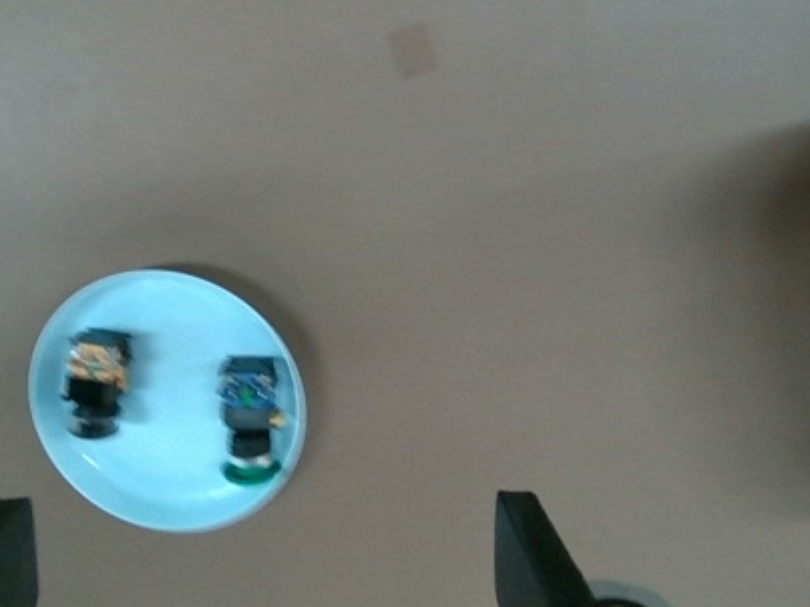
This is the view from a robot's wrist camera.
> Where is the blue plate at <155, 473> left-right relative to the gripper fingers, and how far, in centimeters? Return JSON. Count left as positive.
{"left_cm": 10.5}
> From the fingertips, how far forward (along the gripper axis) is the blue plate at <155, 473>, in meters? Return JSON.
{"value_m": 0.365}
